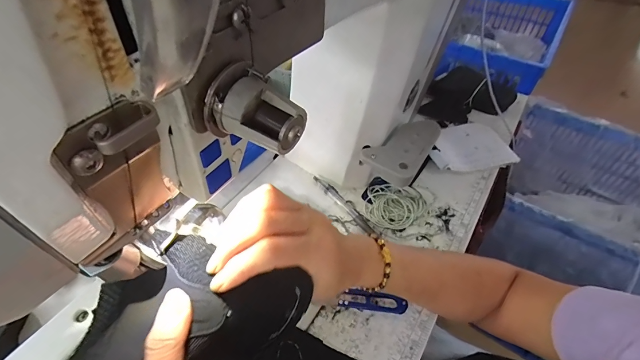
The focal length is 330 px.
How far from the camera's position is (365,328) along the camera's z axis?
0.366 meters

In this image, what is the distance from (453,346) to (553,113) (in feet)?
2.304

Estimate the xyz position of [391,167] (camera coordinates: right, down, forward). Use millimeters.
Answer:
(86, -15, 393)

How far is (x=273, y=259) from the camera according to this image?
0.196 metres

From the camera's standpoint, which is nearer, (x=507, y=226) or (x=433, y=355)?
(x=433, y=355)

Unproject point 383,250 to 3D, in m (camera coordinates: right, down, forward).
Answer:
(0.057, 0.063, 0.293)

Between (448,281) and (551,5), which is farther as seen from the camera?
(551,5)

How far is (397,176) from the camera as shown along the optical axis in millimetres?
391

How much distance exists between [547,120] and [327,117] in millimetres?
783

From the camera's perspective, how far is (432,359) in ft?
1.686

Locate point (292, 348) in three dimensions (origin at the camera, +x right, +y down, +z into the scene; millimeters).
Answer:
(-29, 174, 340)

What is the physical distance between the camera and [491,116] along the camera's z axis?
582 millimetres

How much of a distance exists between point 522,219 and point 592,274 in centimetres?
15.6

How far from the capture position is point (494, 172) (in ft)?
1.660

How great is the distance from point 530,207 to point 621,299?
473 mm

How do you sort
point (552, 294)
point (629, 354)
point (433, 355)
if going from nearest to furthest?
point (629, 354) < point (552, 294) < point (433, 355)

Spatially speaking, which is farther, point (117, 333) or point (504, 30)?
point (504, 30)

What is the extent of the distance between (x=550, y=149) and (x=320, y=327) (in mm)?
848

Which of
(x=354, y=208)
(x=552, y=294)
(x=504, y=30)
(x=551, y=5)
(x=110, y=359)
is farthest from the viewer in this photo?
(x=504, y=30)

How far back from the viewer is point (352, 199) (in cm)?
47.6

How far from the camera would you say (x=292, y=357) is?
0.333 meters

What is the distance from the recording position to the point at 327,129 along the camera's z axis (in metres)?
0.412

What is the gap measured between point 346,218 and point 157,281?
0.917ft
